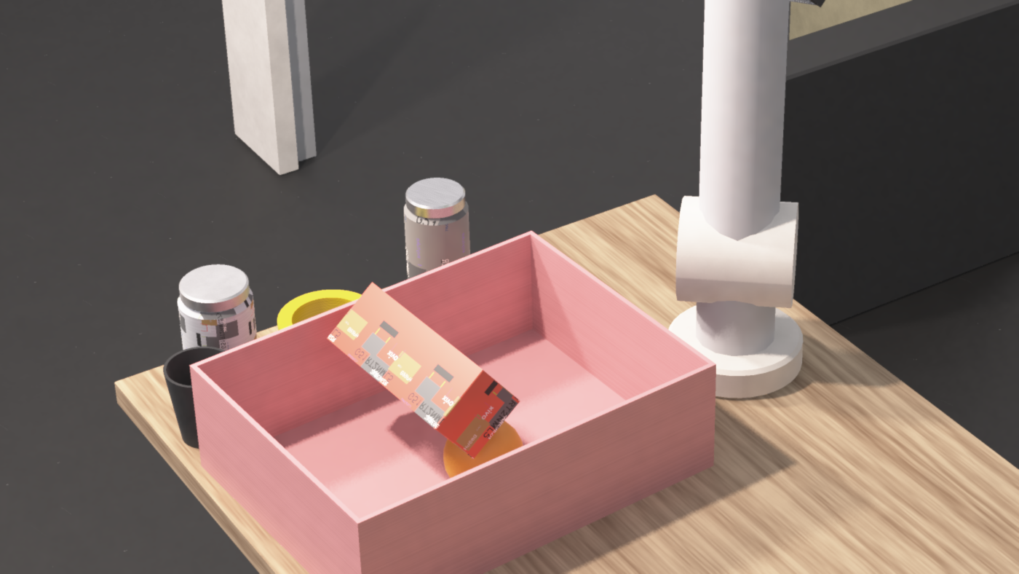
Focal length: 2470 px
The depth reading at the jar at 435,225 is 2.56 m.
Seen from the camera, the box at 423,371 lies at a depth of 2.30 m.
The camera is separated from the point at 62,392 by 3.65 m.
